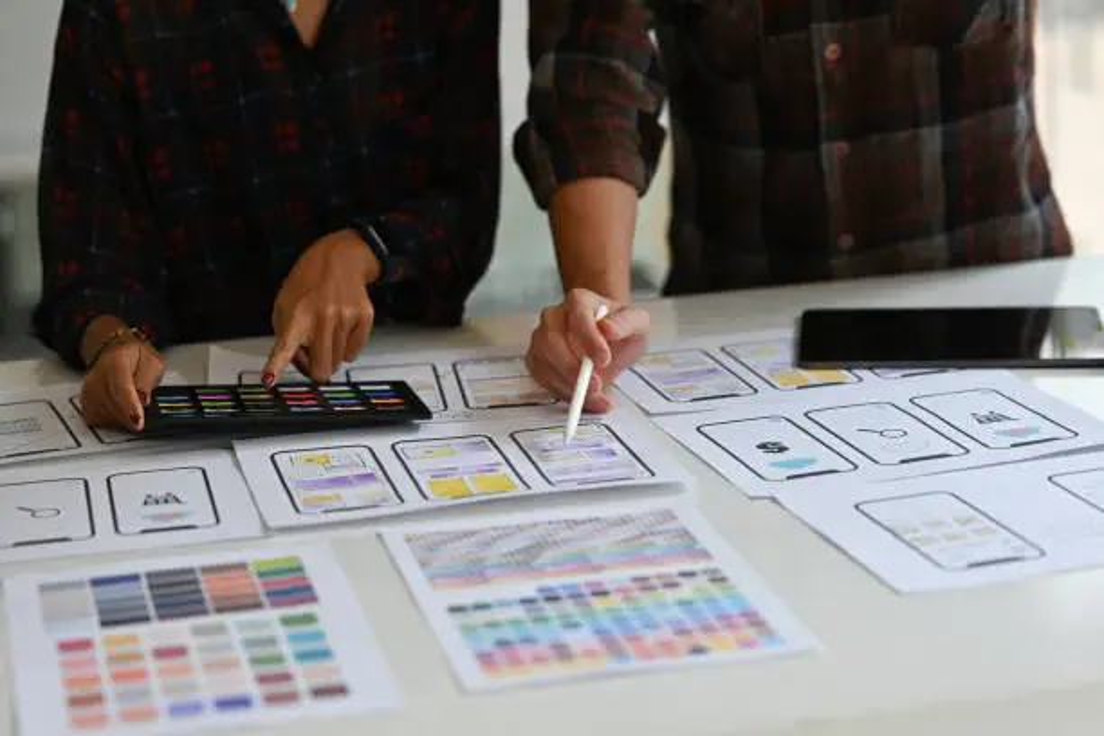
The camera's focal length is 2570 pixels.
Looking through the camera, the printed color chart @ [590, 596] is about 1.53 m away.
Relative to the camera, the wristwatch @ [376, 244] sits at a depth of 2.05 m.
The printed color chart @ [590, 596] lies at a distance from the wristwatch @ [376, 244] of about 0.60 m.
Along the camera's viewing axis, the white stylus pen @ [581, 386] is 1.83 m out.
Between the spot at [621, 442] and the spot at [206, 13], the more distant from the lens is the spot at [206, 13].
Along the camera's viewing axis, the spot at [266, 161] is 2.14 m out.
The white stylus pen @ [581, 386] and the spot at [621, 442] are 0.07 m apart.
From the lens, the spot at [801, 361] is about 1.95 m away.
